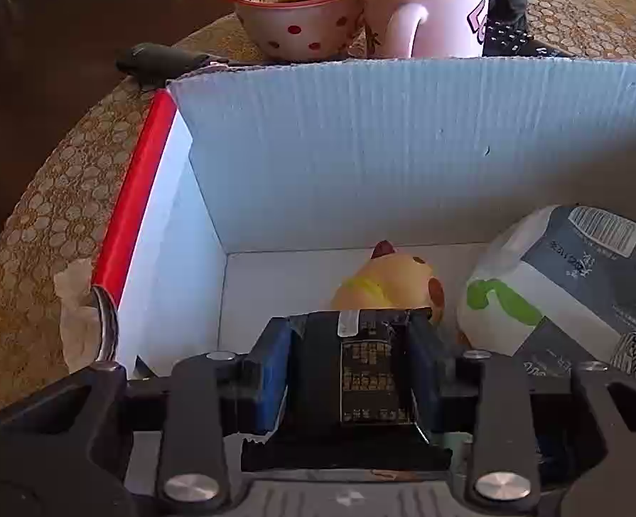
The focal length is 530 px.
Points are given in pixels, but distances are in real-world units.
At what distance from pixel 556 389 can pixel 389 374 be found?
42 mm

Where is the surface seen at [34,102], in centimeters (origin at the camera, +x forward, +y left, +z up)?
(131.7, 81.6, 42.1)

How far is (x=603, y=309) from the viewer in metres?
0.18

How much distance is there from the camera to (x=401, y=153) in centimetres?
21.9

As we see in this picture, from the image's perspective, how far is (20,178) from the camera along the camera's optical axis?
1.15 meters

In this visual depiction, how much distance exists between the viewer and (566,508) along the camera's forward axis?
0.05m

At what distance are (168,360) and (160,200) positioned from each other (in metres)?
0.06

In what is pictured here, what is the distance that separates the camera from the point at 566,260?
197 mm

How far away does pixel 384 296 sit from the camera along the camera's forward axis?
7.97 inches

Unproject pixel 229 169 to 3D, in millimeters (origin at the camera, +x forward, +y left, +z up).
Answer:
(228, 39, 38)

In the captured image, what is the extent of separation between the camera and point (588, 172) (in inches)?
8.72

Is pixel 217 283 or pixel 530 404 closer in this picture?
pixel 530 404

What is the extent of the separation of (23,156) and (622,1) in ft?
4.29

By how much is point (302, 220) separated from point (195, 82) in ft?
0.29

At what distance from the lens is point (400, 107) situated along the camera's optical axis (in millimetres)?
201

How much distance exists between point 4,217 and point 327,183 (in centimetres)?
112.0

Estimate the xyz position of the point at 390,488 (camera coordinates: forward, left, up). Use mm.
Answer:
(62, -9, -29)

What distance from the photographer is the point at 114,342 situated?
143mm

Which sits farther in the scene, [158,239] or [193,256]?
[193,256]

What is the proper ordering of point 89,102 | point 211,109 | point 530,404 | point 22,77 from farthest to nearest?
point 22,77, point 89,102, point 211,109, point 530,404

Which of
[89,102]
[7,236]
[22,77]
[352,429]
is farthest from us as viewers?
[22,77]

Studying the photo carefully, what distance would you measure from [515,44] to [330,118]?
22.6 centimetres

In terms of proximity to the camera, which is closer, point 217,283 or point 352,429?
point 352,429
